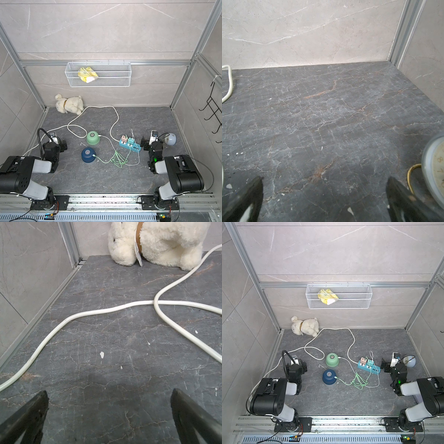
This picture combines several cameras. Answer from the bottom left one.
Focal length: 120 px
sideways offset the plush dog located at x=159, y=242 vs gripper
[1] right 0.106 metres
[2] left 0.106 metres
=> 1
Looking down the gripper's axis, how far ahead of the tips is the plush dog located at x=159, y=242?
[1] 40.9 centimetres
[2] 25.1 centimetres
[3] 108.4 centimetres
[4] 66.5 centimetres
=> 2
